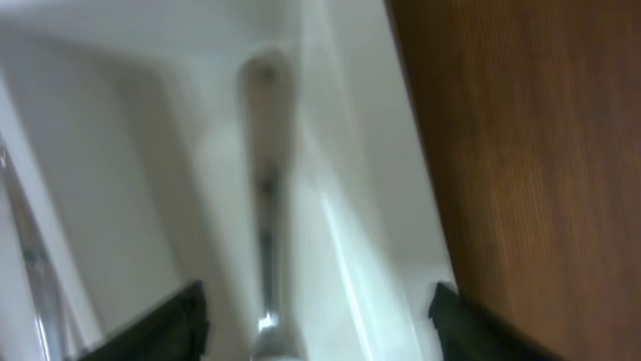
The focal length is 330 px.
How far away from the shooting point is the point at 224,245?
14.9cm

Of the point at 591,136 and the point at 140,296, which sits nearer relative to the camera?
the point at 140,296

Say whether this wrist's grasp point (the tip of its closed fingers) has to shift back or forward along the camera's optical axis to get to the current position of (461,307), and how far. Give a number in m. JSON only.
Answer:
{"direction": "back", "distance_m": 0.019}

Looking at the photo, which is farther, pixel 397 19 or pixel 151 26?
pixel 397 19

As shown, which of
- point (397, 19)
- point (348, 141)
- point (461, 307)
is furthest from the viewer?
point (397, 19)

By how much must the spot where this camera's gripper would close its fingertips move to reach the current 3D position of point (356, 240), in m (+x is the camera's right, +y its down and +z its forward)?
(0.018, -0.007, 0.055)

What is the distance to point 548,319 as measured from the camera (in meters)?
0.175

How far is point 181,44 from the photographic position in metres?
0.133

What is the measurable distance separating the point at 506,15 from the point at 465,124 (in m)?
0.061

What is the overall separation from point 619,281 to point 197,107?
0.243 metres

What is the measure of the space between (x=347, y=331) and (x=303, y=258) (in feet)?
0.141

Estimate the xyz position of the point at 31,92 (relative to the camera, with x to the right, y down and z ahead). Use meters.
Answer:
(-0.092, -0.028, 0.103)

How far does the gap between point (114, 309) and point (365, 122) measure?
10.7cm

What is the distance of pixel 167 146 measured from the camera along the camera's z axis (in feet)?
0.473

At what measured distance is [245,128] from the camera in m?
0.149

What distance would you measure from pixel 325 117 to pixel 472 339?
0.096 metres

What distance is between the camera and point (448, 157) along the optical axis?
0.539 feet

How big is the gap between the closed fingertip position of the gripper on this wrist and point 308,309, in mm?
68

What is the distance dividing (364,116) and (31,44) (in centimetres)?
11.0

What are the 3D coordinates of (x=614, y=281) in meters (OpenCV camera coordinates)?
(0.167, 0.057, 0.181)

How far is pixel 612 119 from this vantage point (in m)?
0.177

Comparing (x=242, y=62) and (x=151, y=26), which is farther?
(x=242, y=62)

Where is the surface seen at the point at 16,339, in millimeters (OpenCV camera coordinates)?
(-130, 69, 140)

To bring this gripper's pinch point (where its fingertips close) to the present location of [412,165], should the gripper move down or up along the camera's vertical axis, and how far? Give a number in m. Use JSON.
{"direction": "up", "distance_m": 0.039}

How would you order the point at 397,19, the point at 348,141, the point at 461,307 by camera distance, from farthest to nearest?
1. the point at 397,19
2. the point at 348,141
3. the point at 461,307

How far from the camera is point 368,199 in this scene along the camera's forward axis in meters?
0.112

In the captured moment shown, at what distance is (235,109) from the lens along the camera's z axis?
14.8cm
